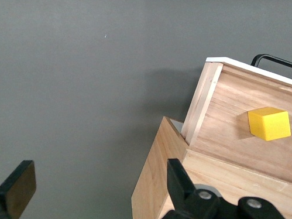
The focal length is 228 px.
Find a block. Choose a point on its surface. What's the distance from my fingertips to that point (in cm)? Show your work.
Where the fingertips would meet: at (102, 174), depth: about 16.4 cm
Block: at (268, 123), depth: about 42.5 cm
Forward = object depth - fingertip depth = 42.5 - 16.4 = 26.1 cm
Right of the fingertips: about 29.7 cm
Down from the fingertips: about 0.3 cm
Straight-line distance = sqrt(forward^2 + right^2 + down^2) = sqrt(26.1^2 + 29.7^2 + 0.3^2) = 39.5 cm
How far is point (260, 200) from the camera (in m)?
0.097
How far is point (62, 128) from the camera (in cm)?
60.9
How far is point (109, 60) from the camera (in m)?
0.573
